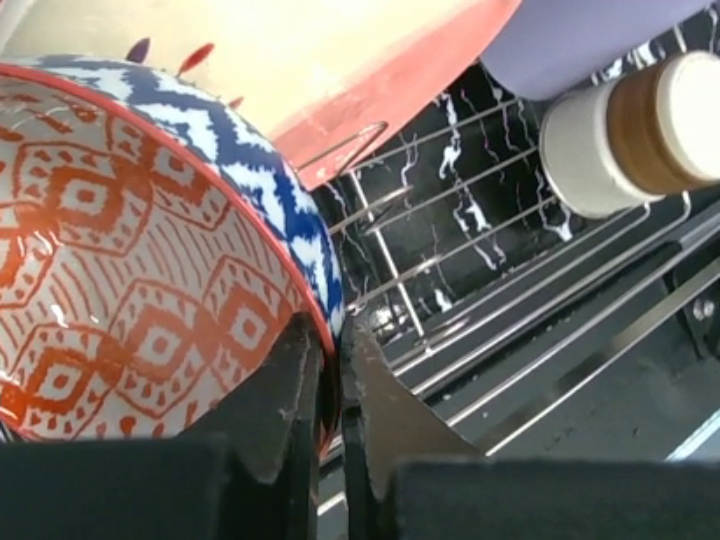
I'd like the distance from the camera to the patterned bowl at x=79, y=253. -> I'd estimate 0.182 m.
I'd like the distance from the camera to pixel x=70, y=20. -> I'd estimate 0.155 m.
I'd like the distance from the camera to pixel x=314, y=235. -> I'd estimate 0.131 m.
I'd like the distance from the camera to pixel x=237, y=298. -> I'd estimate 0.182 m.
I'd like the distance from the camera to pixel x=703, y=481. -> I'd estimate 0.034 m.
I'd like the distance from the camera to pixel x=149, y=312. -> I'd estimate 0.191 m.
